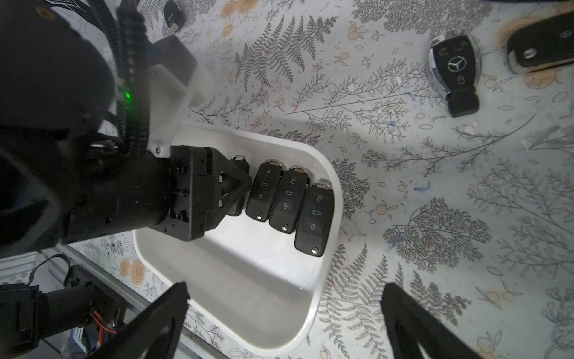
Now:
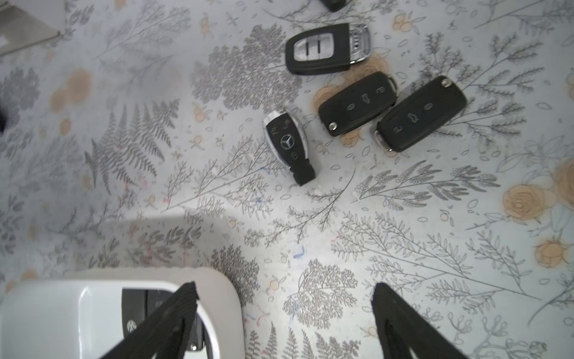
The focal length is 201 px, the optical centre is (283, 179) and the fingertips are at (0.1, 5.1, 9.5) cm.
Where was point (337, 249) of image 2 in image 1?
[474, 195]
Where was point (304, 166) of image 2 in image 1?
[469, 93]
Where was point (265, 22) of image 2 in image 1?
out of view
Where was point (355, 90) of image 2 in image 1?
out of view
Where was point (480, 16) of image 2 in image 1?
out of view
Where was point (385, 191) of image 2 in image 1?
[572, 147]
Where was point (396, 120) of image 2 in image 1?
out of view
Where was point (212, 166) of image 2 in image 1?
[351, 83]
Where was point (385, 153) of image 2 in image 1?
out of view
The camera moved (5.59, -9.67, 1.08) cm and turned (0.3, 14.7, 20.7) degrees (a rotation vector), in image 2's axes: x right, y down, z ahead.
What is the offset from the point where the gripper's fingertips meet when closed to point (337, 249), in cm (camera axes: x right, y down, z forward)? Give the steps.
Match in image 1: (474, 195)
Lens distortion: small
Corrected for the turn = (474, 195) rotated by (-0.3, -14.7, -20.7) degrees = (389, 145)
Disparity in y = 145 − 249 = -104 px
Pixels from centre = 145 − 179 = -34 px
Depth = (focal length × move down − pixels from centre × move ahead) ÷ disparity = (201 × (-9.67) − (-34) × 1.08) ÷ (-104) = (-1943.67 − (-36.72)) ÷ (-104) = -1906.95 ÷ (-104) = 18.3 cm
Right of the camera ≈ 4.8 cm
Down from the camera ≈ 5.9 cm
From the fingertips = (right, down, depth) − fingertips = (4.8, 5.9, 18.3) − (0.1, 5.1, 9.5) = (4.7, 0.8, 8.8) cm
Would closing now pinch that exact spot? no
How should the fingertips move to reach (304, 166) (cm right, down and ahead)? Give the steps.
Match in image 1: (469, 93)
Lens distortion: small
Corrected for the turn = (469, 93) rotated by (-0.3, -14.7, -20.7) degrees = (358, 65)
Disparity in y = 65 − 166 = -101 px
Pixels from centre = 65 − 179 = -114 px
Depth = (focal length × move down − pixels from centre × move ahead) ÷ disparity = (201 × (-9.67) − (-114) × 1.08) ÷ (-101) = (-1943.67 − (-123.12)) ÷ (-101) = -1820.55 ÷ (-101) = 18.0 cm
Right of the camera = (x − centre x) × depth ÷ focal length = (304 − 283) × 18.0 ÷ 201 = 1.9 cm
Down from the camera = (y − centre y) × depth ÷ focal length = (166 − 179) × 18.0 ÷ 201 = -1.2 cm
From the fingertips = (right, down, depth) − fingertips = (1.9, -1.2, 18.0) − (0.1, 5.1, 9.5) = (1.8, -6.3, 8.5) cm
Would closing now pinch that exact spot? no
